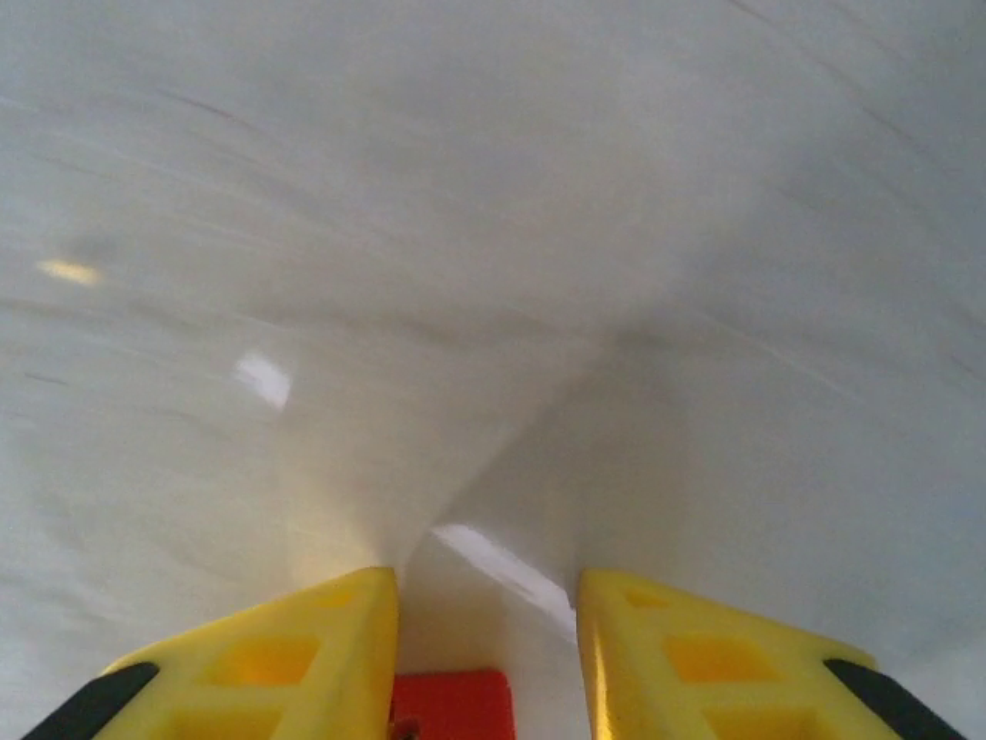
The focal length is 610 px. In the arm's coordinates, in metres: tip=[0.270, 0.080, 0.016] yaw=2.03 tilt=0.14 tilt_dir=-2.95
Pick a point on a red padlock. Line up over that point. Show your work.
Red padlock: at (447, 706)
Where the gripper would land: (488, 591)
Gap right in the picture ~ -0.007 m
Gap up in the picture ~ -0.017 m
Picture right, in the arm's axes = (cos(yaw), sin(yaw)) = (cos(2.03), sin(2.03)) = (-0.443, 0.896)
Picture up, in the arm's axes = (-sin(yaw), cos(yaw)) = (-0.896, -0.443)
Move = gap right * picture right + gap up * picture up = -0.007 * (-0.443, 0.896) + (-0.017) * (-0.896, -0.443) = (0.018, 0.001) m
Target = tip + move = (0.270, 0.080) + (0.018, 0.001) = (0.288, 0.081) m
Distance to move = sqrt(0.018**2 + 0.001**2) = 0.018 m
Already lined up (within 0.02 m)? 0.018 < 0.02, so yes
